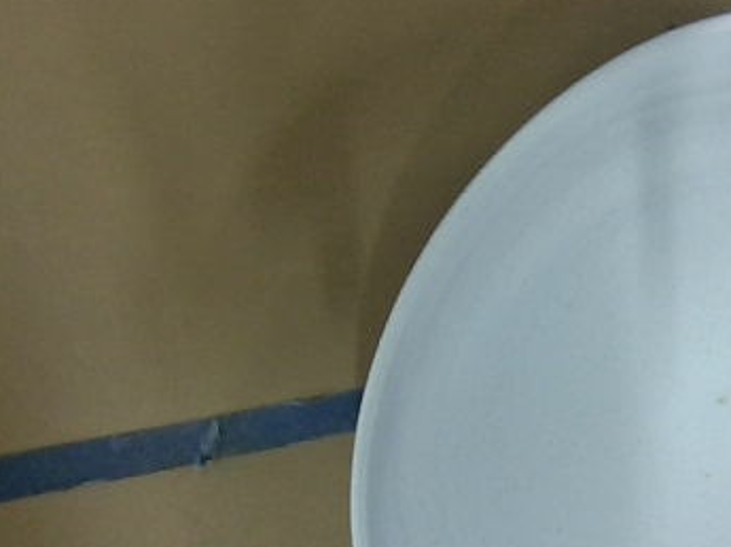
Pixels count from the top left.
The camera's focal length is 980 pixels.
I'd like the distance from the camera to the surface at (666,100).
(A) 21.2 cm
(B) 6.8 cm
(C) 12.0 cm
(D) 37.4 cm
(A)
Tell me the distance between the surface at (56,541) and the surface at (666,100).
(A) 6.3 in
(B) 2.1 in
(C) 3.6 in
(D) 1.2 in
(A)
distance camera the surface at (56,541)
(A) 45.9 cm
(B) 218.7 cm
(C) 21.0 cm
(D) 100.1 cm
(C)
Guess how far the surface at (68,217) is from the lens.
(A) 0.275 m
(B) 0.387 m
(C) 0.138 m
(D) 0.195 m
(D)
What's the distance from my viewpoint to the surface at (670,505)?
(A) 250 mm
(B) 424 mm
(A)
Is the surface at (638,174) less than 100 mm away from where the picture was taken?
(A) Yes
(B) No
(B)
